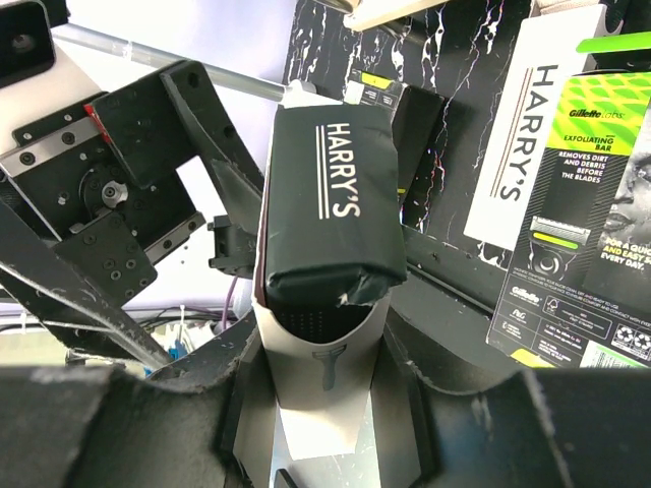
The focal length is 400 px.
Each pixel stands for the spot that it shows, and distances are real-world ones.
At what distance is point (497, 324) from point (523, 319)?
0.019m

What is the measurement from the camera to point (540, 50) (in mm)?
276

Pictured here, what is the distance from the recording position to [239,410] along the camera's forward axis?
2.54 inches

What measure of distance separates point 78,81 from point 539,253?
0.275m

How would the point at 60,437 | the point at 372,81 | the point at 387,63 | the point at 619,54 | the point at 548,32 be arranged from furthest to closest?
the point at 387,63 > the point at 372,81 > the point at 548,32 > the point at 619,54 > the point at 60,437

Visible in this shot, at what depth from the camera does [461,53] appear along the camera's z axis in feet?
1.237

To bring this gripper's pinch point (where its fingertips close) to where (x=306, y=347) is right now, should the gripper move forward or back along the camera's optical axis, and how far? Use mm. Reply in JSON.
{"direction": "back", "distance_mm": 56}

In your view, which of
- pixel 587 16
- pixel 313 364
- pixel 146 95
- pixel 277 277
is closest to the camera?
pixel 277 277

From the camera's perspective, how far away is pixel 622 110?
21.4 centimetres

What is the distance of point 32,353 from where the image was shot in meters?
0.698

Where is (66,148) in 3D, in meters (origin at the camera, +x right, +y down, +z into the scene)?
(-0.127, -0.048, 0.190)

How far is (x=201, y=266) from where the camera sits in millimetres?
818

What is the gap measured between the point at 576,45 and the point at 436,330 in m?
0.254

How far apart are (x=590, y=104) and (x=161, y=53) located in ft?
1.578

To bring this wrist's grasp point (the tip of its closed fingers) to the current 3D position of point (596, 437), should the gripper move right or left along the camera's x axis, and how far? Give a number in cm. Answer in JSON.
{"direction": "right", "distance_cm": 2.2}

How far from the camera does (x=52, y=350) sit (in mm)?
713

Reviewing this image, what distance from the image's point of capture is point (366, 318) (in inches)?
3.56

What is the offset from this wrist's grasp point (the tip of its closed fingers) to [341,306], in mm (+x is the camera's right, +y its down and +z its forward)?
(4, -7, -62)

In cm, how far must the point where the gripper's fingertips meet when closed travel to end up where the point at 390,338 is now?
5.6

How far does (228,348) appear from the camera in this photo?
8.8 cm

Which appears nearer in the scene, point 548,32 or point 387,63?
point 548,32

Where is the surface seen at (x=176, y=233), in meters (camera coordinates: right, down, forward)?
(-0.095, -0.009, 0.247)

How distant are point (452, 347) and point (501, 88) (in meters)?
0.232

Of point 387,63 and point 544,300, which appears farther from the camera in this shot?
point 387,63

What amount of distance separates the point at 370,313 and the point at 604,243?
19.4 cm

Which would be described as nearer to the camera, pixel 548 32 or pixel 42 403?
pixel 42 403

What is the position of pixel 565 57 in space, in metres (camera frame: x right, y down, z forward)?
(0.156, -0.127, 0.261)
